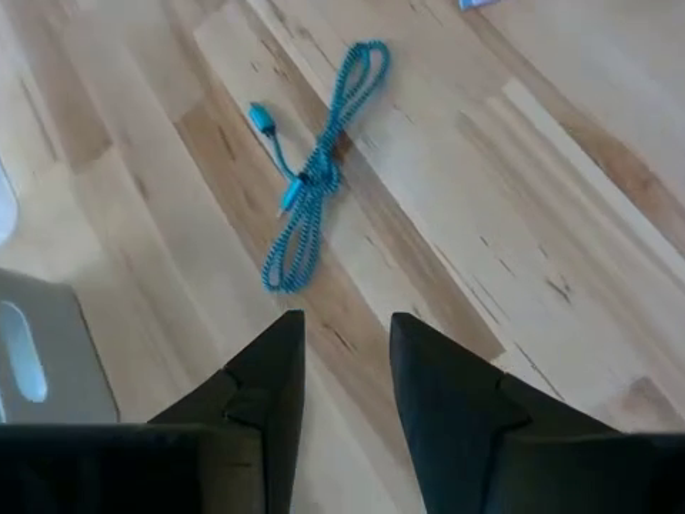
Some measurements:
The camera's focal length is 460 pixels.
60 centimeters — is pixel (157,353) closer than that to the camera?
Yes

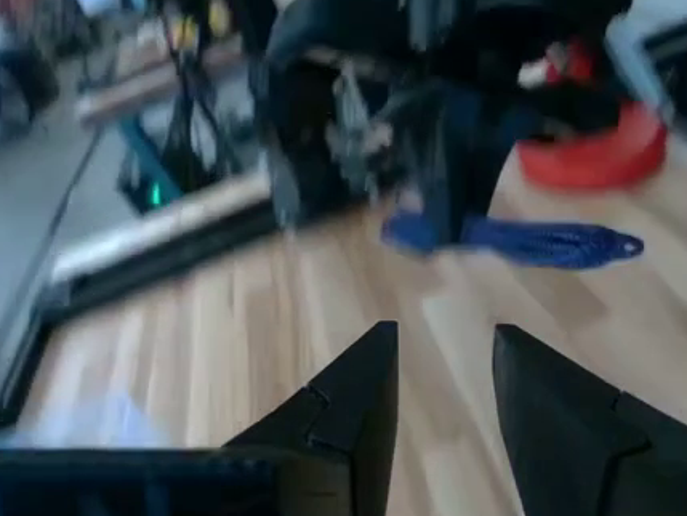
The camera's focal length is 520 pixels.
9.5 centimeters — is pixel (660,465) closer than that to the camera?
Yes

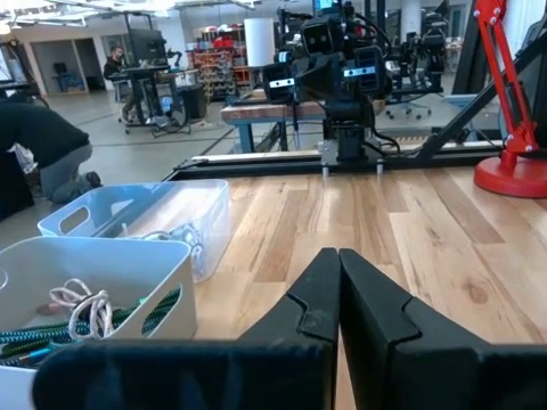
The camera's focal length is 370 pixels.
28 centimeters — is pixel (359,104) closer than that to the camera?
No

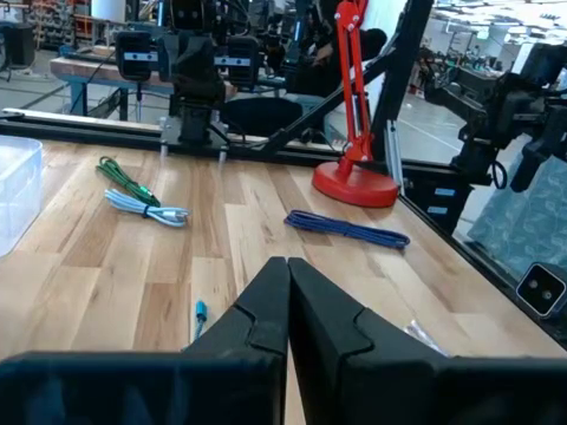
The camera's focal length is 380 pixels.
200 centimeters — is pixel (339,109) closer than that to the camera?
Yes

